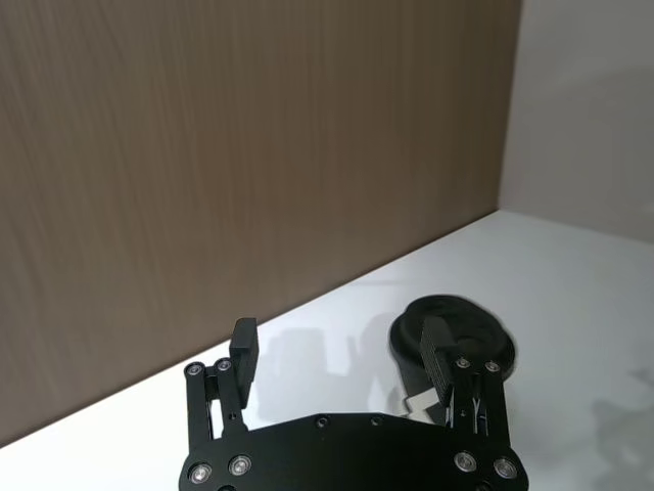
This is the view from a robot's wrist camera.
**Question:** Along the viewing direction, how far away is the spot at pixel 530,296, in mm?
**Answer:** 494 mm.

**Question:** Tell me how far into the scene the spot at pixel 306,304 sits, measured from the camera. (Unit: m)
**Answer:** 0.501 m.

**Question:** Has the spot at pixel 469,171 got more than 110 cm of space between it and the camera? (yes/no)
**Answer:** No.

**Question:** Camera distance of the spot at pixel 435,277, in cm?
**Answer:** 54.3 cm.

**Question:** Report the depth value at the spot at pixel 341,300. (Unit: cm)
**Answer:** 50.3 cm.

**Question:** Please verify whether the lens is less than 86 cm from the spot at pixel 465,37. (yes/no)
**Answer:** Yes.

